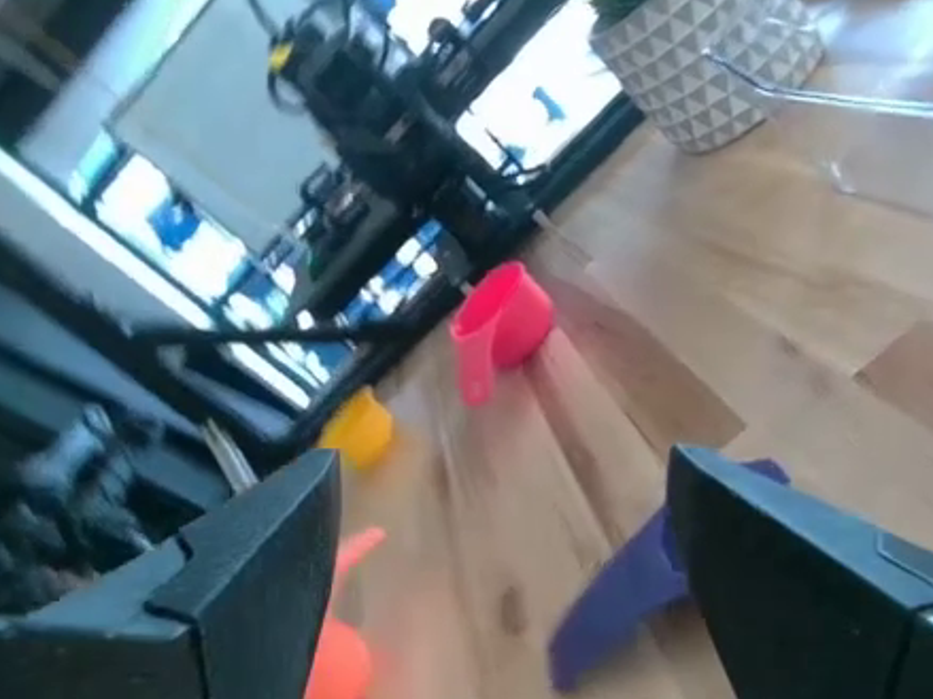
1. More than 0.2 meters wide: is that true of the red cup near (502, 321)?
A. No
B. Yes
A
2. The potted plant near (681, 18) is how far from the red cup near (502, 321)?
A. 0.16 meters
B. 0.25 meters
B
